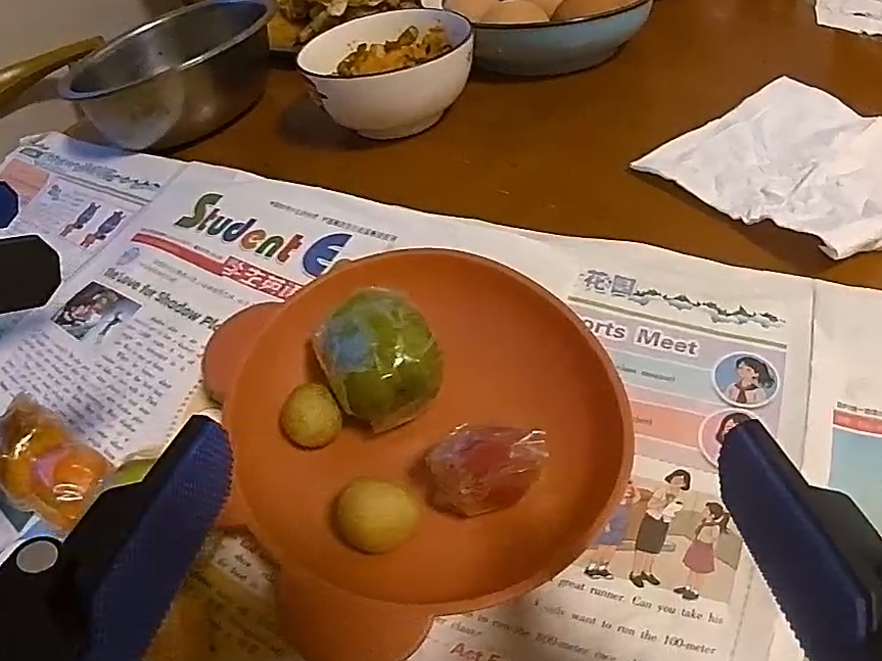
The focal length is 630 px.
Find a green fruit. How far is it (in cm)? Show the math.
Position in the image: (308, 418)
Edge pixels: (294, 389), (324, 445)
Apparent size = √((324 - 294)² + (445 - 389)²) = 64 px
True size ≈ 2.3 cm
Depth = focal length · true size / apparent size = 630 · 2.3 / 64 = 22.6 cm
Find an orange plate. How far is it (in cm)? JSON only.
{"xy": [523, 363], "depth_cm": 23.5}
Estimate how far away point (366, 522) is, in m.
0.177
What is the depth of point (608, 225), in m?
0.308
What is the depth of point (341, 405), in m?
0.216
